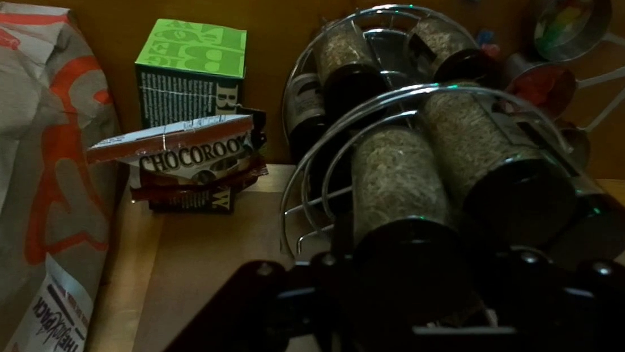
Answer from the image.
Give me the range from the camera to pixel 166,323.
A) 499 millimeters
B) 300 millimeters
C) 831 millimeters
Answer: B
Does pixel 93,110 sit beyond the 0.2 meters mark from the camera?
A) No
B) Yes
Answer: B
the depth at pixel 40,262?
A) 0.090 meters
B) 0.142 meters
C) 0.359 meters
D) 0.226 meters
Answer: D
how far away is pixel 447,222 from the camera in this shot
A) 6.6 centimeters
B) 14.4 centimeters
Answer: B
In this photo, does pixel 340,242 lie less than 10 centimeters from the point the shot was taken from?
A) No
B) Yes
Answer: A
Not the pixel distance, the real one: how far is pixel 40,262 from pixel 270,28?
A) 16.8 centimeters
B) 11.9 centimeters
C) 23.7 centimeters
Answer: C
